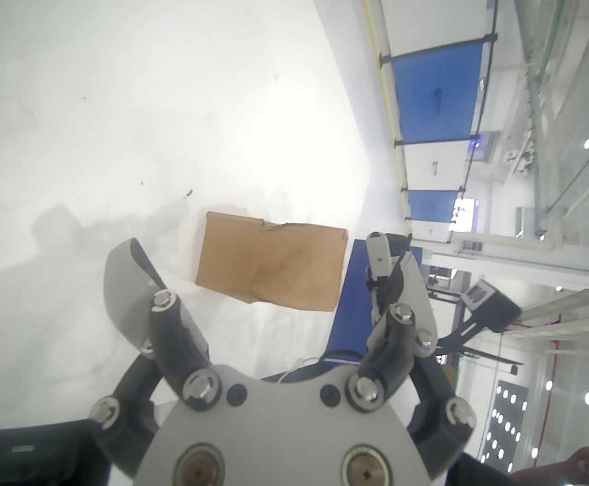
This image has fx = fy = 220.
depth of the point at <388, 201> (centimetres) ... 397.4
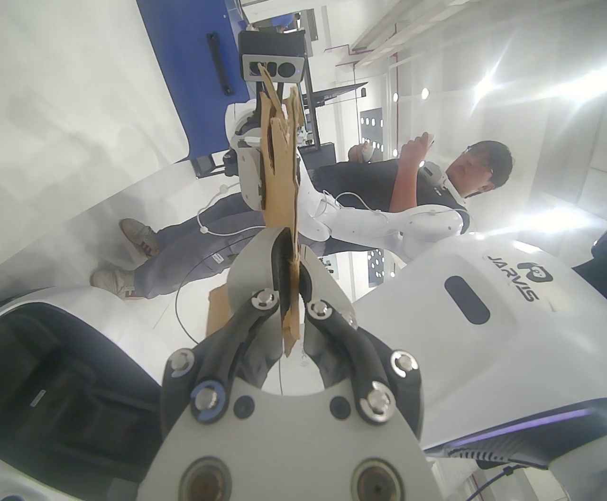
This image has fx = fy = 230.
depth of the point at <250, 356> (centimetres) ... 7.7
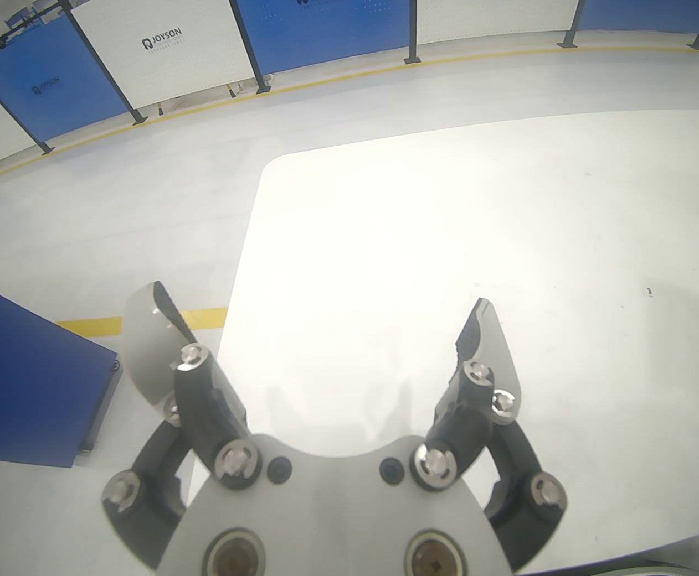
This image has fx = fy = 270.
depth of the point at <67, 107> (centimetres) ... 273.6
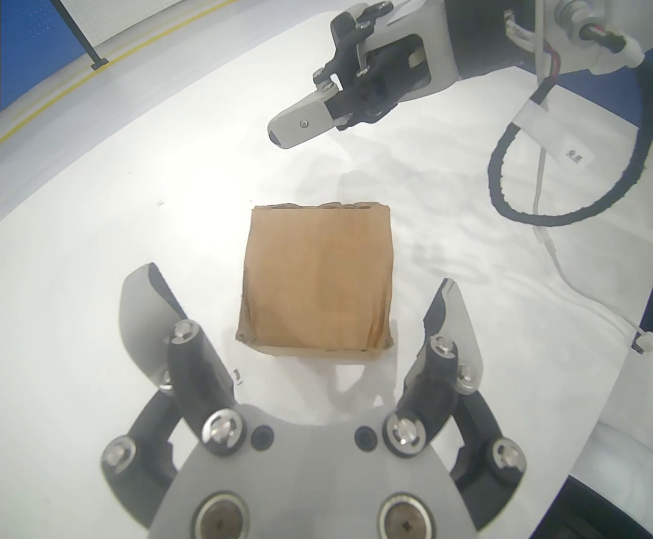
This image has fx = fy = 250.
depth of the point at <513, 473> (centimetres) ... 6.0
